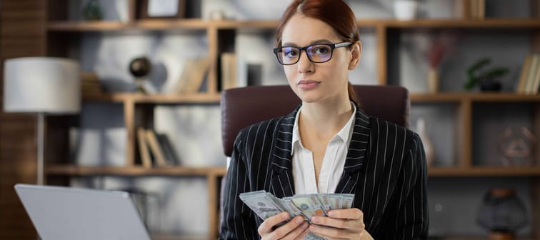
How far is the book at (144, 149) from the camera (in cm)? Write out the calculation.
Edge pixels: (140, 126), (147, 168)
Physical span: about 23.7 cm
Span in pixels = sqrt((147 - 140)^2 + (168 - 126)^2) = 43 px
Focal length: about 650 px
Depth = focal length * physical span / span in pixels = 650 * 23.7 / 43 = 358.3 cm
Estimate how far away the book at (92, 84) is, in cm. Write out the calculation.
Edge pixels: (91, 72), (91, 96)
Physical span: about 14.1 cm
Span in pixels = 96 - 72 = 24 px
Depth = focal length * physical span / span in pixels = 650 * 14.1 / 24 = 381.9 cm
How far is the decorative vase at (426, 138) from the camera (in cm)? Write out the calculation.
Edge pixels: (418, 118), (432, 164)
Physical span: about 26.8 cm
Span in pixels = sqrt((432 - 418)^2 + (164 - 118)^2) = 48 px
Depth = focal length * physical span / span in pixels = 650 * 26.8 / 48 = 362.9 cm
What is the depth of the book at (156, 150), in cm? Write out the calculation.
Edge pixels: (148, 129), (163, 166)
Physical span: about 22.9 cm
Span in pixels = sqrt((163 - 148)^2 + (166 - 129)^2) = 40 px
Depth = focal length * physical span / span in pixels = 650 * 22.9 / 40 = 372.1 cm
